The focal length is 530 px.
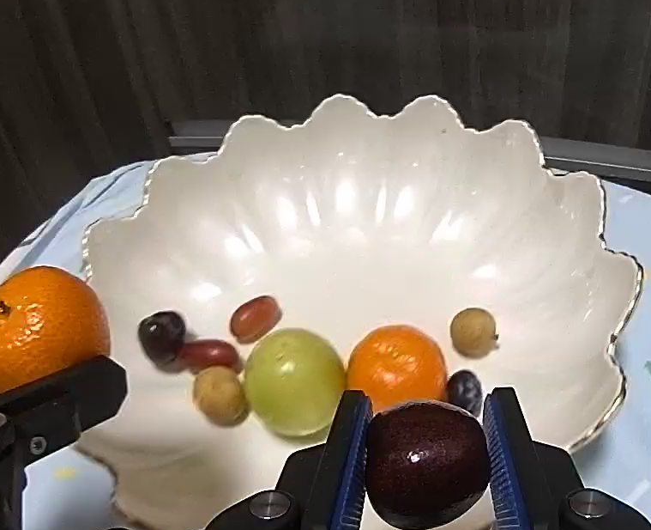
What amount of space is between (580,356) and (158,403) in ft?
0.682

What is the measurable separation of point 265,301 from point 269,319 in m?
0.010

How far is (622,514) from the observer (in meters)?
0.064

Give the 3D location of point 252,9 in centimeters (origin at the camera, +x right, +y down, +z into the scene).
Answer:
(-8.3, -25.6, 49.4)

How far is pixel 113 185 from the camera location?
45.0 cm

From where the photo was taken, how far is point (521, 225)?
0.910ft

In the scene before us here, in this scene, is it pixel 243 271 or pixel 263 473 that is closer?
pixel 263 473

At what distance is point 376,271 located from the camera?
1.043 ft

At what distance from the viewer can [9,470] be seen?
0.314 ft

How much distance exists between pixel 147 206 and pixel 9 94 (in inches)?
24.25

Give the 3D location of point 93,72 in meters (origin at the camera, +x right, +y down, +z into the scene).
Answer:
(-0.316, -0.248, 0.623)

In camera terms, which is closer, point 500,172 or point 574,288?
point 574,288

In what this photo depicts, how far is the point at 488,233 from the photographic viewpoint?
11.66 inches

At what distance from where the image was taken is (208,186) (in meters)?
0.335

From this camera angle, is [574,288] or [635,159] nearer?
[574,288]

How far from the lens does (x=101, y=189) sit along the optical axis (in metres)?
0.443

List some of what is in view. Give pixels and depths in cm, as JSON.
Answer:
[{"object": "dark plum", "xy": [425, 464], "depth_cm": 9.7}]

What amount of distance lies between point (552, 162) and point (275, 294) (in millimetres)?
324
